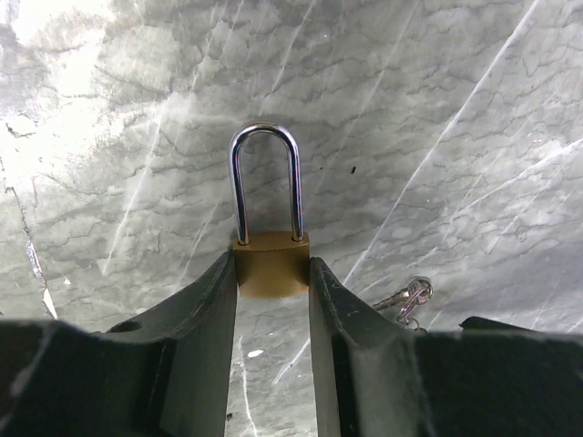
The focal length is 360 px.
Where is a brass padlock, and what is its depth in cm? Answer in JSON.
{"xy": [271, 259], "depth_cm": 13.8}
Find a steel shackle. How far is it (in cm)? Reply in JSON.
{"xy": [260, 127], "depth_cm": 12.4}
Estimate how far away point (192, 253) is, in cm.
14.6
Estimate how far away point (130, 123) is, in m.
0.114
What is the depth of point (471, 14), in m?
0.124
